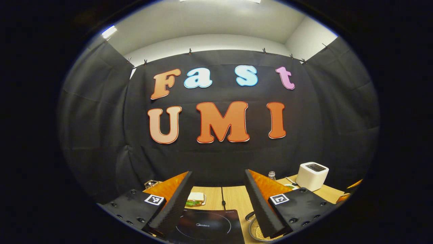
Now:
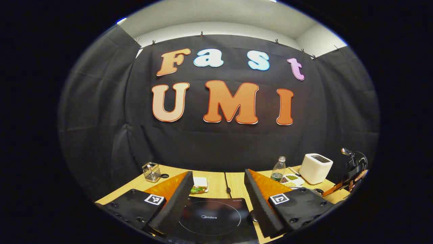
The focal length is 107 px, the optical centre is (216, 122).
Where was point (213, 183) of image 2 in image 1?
[210, 197]
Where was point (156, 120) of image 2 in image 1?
[154, 142]
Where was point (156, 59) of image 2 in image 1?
[149, 80]
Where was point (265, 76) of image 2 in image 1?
[254, 91]
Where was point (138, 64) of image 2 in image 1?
[133, 86]
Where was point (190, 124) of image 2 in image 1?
[186, 145]
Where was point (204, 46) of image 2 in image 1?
[193, 66]
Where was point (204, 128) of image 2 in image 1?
[198, 149]
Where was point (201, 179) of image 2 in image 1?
[199, 194]
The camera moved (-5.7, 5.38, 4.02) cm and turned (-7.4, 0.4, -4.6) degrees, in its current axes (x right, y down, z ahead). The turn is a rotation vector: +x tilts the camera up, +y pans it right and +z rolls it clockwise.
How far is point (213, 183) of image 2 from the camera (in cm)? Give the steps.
In image 1: (210, 197)
Lens distortion: too large to triangulate
Depth: about 49.4 cm
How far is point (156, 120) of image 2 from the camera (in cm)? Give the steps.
In image 1: (154, 142)
Lens distortion: too large to triangulate
Depth: about 67.7 cm
